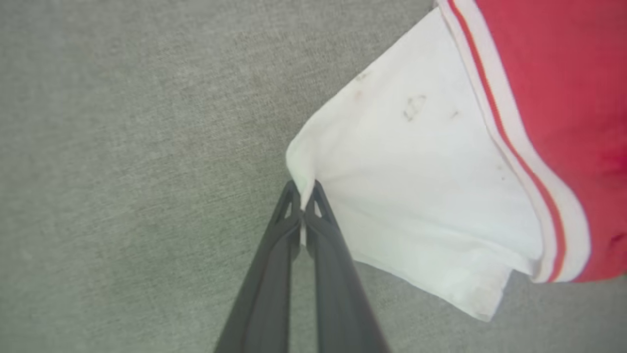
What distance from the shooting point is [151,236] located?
11.5 cm

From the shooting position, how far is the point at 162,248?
115 mm

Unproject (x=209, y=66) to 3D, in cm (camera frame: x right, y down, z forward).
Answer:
(-5.1, -5.1, 11.7)

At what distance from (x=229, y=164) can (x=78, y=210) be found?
81mm

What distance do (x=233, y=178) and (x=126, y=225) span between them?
0.059 metres

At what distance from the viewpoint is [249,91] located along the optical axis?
0.117 metres

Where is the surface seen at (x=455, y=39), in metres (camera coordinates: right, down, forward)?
(0.074, -0.067, 0.119)

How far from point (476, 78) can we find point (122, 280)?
20.6 cm

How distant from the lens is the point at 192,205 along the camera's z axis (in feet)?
0.379

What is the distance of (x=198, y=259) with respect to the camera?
0.379ft

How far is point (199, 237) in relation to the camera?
0.116m

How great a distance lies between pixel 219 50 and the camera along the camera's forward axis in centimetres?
11.8

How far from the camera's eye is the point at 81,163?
11.5 cm

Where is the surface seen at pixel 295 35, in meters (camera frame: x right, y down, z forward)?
(-0.009, -0.067, 0.119)

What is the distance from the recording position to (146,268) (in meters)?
0.115

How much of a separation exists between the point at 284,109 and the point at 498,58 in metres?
0.113

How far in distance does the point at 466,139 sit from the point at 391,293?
0.087 meters

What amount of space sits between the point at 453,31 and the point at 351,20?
0.173 ft
